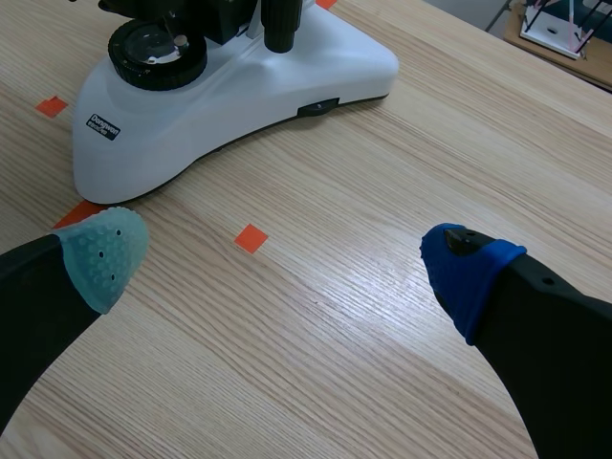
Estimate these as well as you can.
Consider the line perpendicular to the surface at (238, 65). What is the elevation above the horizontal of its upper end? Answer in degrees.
57
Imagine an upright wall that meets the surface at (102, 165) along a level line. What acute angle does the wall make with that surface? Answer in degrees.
31
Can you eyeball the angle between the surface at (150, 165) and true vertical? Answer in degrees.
14
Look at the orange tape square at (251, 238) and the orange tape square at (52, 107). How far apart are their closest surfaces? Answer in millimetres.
196
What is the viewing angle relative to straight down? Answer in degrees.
26
